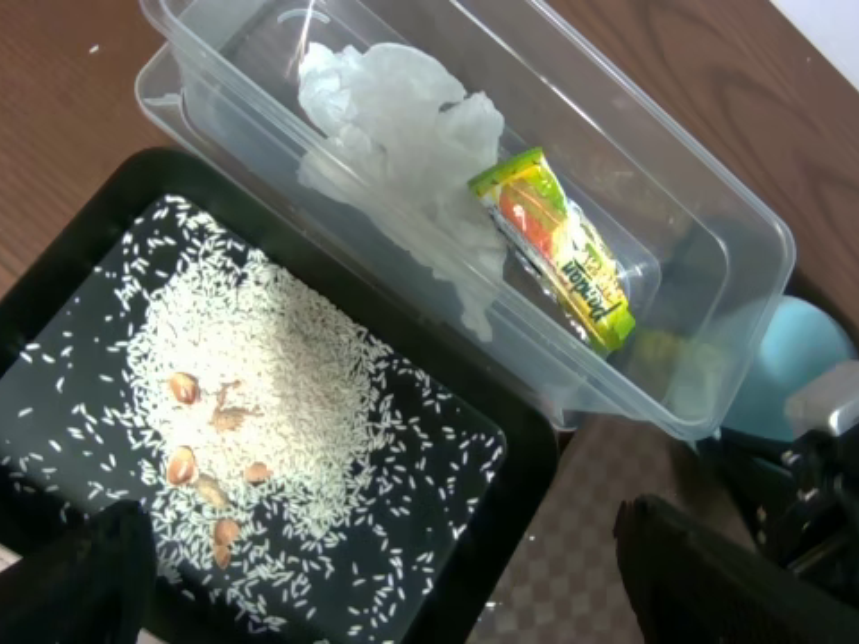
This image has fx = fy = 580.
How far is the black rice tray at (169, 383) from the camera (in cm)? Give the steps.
Real size ≈ 28.5 cm
Opposite edges: (8, 295), (484, 597)
Size in pixels = √((484 − 8)² + (597 − 295)²) = 564 px
Distance from the camera = focal length × real size / size in pixels = 580 × 28.5 / 564 = 29.3 cm
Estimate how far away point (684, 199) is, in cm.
32.4
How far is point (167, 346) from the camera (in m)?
0.303
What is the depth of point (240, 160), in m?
0.319
